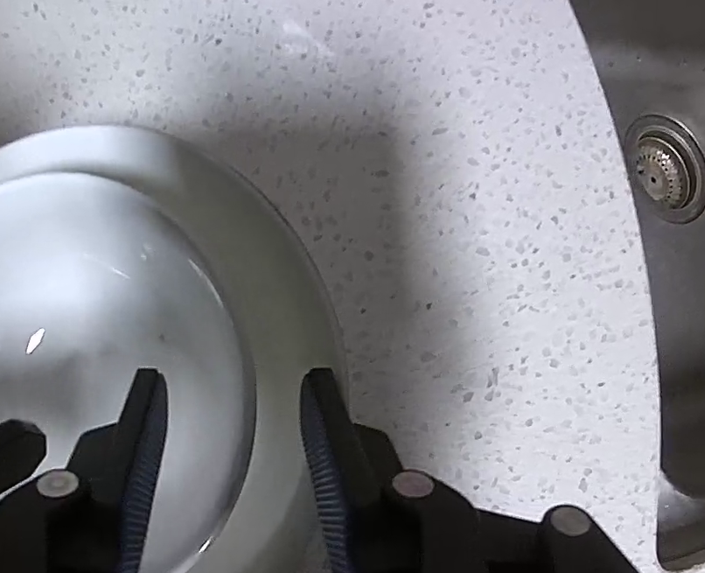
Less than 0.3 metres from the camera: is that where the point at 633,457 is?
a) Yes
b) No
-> a
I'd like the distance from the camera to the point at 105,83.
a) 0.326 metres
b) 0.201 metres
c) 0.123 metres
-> b
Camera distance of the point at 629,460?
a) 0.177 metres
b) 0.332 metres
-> a
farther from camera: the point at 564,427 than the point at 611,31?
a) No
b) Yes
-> a
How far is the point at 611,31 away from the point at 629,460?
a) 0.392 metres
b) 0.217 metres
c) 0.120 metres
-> a
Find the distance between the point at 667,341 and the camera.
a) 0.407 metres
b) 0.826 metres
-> a
